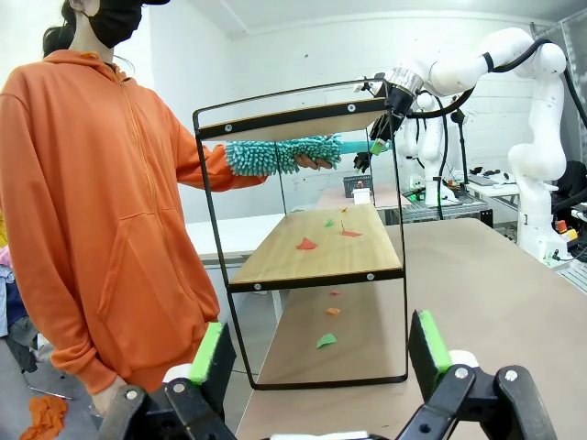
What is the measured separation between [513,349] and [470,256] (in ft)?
1.290

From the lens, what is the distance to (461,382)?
0.279ft

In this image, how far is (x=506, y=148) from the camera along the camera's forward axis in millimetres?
3314

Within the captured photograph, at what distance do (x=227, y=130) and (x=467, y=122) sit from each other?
3770mm

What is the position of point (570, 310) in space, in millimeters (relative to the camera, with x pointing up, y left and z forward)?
(-126, -463, 425)

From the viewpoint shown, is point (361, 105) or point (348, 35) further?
point (348, 35)

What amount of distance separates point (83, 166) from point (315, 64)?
3.427 metres

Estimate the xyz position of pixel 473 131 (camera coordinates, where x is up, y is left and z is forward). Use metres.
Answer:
(1.209, -1.990, 3.319)

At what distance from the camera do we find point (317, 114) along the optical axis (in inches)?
12.54

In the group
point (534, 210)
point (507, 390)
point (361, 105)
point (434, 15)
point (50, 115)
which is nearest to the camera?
point (507, 390)

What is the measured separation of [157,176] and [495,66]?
0.794 meters

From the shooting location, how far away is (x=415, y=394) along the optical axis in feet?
1.160

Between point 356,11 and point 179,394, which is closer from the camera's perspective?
point 179,394

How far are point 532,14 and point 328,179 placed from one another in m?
3.457

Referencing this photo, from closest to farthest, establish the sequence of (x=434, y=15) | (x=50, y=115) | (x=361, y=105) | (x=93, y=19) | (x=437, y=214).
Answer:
(x=361, y=105), (x=50, y=115), (x=93, y=19), (x=437, y=214), (x=434, y=15)

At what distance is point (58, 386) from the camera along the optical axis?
1.378 metres

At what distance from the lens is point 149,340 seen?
0.502 meters

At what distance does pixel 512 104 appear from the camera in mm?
3189

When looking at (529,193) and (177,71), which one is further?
(177,71)

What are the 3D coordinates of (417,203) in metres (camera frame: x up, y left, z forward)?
(0.234, -0.837, 2.253)

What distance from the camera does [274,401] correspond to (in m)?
0.387

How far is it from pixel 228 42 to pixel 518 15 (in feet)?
11.746

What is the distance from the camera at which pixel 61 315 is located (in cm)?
39.1
